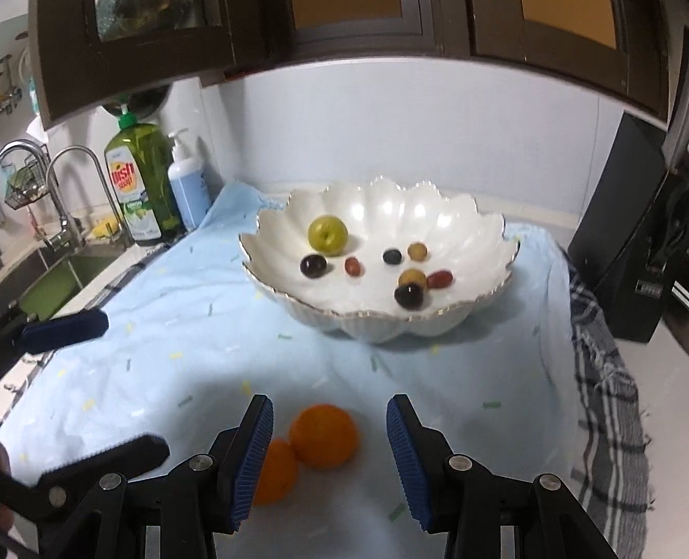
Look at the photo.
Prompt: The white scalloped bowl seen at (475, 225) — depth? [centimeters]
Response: approximately 35.0 cm

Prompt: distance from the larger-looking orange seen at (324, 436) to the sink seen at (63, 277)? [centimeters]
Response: approximately 88.1 cm

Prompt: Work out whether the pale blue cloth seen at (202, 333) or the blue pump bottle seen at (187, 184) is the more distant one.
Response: the blue pump bottle

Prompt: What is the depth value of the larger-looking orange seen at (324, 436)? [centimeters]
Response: approximately 17.4 cm

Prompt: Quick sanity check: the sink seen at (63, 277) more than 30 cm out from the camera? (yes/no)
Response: yes

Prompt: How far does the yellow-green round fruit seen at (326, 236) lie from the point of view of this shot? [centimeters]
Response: approximately 36.4 cm

